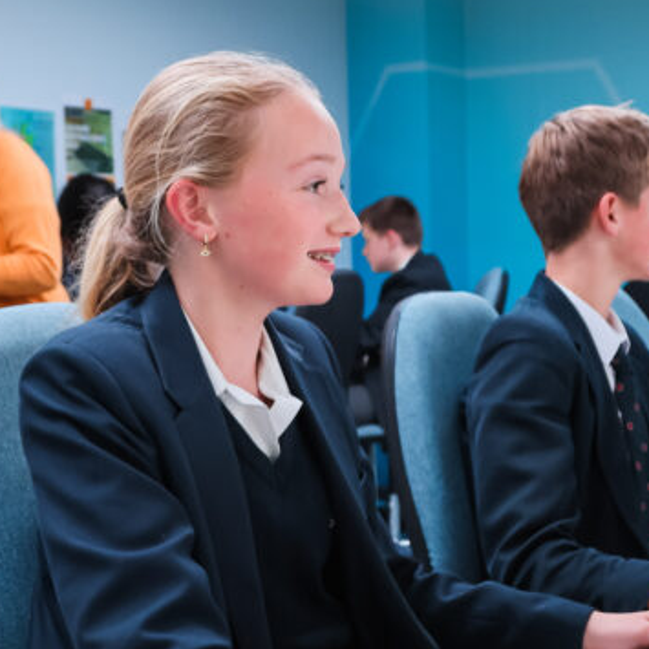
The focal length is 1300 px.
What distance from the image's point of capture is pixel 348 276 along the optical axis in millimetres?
4764

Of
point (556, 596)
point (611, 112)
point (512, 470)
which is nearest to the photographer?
point (556, 596)

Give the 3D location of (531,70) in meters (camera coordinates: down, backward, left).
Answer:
(-1.35, -6.98, -1.09)

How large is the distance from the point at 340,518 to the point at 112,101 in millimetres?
4498

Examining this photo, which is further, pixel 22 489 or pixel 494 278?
pixel 494 278

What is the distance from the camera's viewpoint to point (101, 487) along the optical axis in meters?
0.97

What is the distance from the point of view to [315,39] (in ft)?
22.0

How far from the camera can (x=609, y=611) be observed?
135cm

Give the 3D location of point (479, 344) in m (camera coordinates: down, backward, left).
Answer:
(0.03, -1.76, -0.21)

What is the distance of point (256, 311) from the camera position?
119cm

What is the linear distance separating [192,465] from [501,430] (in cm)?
61

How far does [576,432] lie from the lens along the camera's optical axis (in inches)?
63.7

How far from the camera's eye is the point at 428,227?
679cm

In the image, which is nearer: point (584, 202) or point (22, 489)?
point (22, 489)

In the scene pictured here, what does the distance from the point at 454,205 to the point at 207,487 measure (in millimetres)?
6090

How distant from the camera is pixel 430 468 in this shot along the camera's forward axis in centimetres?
166

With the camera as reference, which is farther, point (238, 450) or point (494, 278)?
point (494, 278)

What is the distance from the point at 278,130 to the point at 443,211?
578cm

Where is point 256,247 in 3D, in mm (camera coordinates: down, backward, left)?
(-68, -1151, 60)

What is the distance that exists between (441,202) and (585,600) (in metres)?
5.58

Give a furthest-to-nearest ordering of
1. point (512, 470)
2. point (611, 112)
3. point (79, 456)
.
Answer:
point (611, 112) → point (512, 470) → point (79, 456)

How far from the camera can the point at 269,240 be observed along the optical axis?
1.15m

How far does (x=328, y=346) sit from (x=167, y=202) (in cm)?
29
